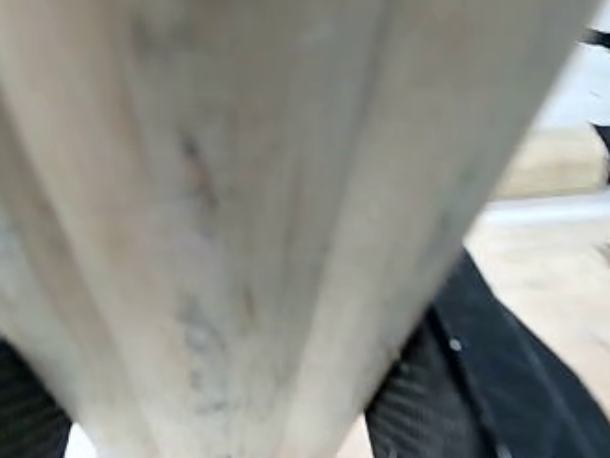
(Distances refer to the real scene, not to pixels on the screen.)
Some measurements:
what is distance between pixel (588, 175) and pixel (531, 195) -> Estimated: 2.5 cm.
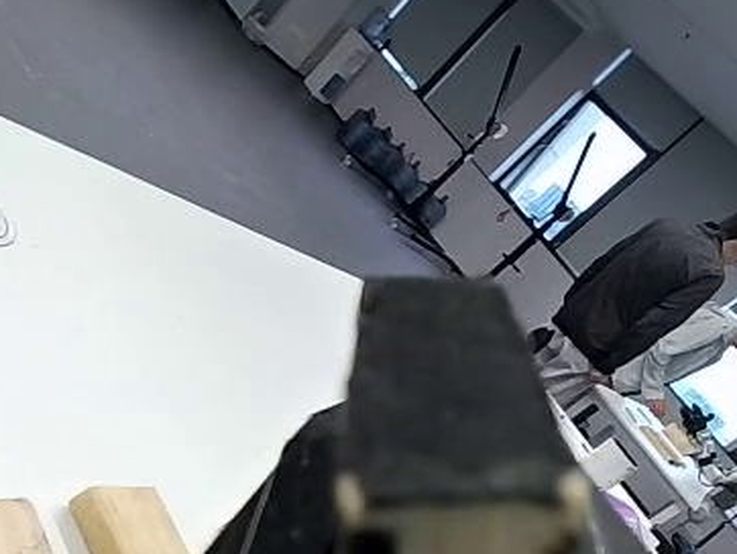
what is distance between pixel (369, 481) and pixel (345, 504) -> Estimated: 0.4 cm.
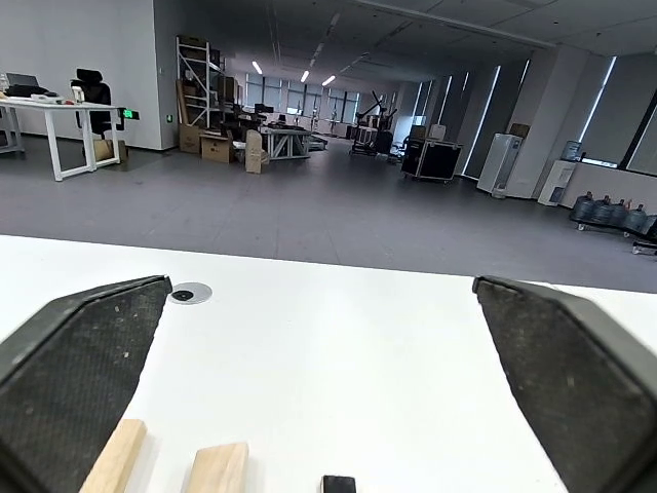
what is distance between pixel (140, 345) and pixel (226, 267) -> Estimated: 43.7 cm.
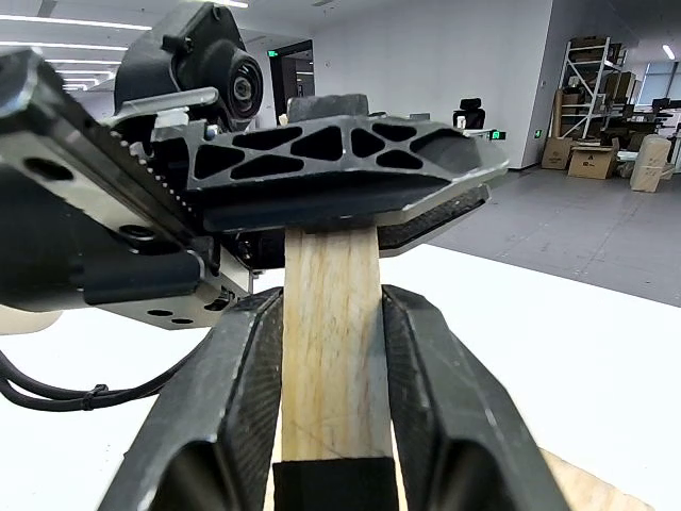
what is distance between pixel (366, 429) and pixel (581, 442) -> Estimated: 27.3 cm.
